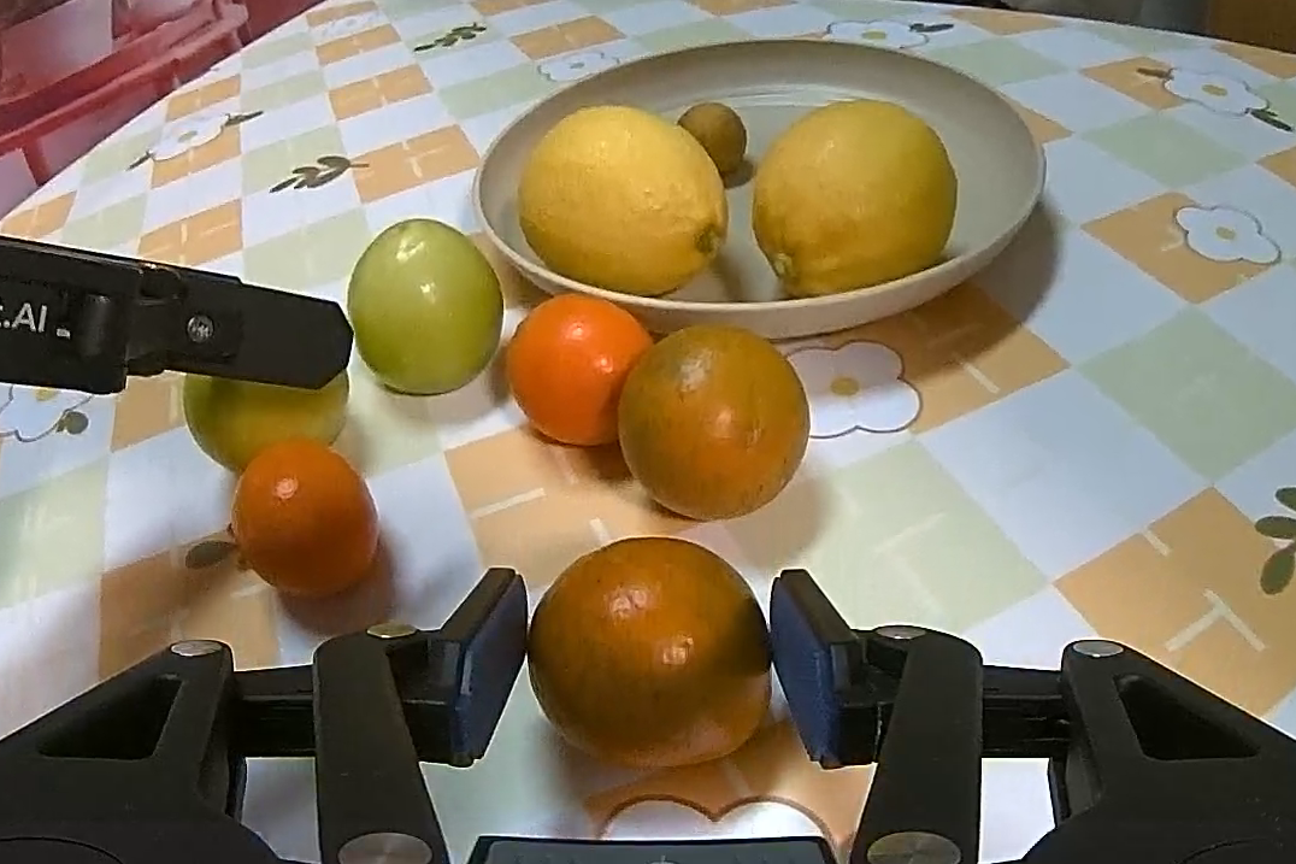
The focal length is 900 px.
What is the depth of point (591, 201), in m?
0.247
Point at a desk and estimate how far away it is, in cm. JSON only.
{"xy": [1236, 385], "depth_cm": 21.9}
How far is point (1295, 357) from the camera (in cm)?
22.3
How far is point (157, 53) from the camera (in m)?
0.881
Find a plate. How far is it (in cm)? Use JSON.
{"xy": [1007, 144], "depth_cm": 29.4}
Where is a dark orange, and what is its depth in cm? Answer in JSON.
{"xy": [648, 650], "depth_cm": 12.5}
